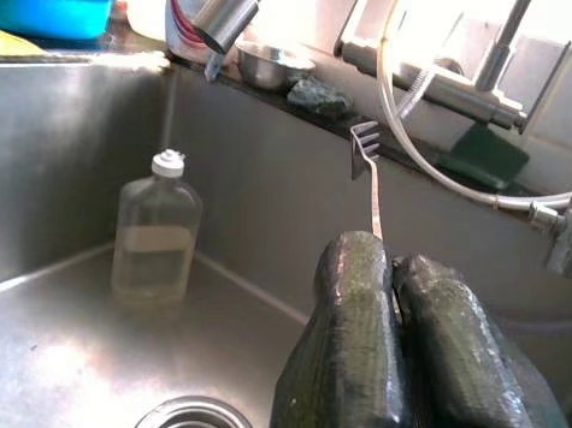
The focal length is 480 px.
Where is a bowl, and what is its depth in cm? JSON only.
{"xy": [271, 69], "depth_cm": 48.7}
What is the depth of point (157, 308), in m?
0.524
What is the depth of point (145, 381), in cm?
44.8
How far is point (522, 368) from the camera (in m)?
0.063
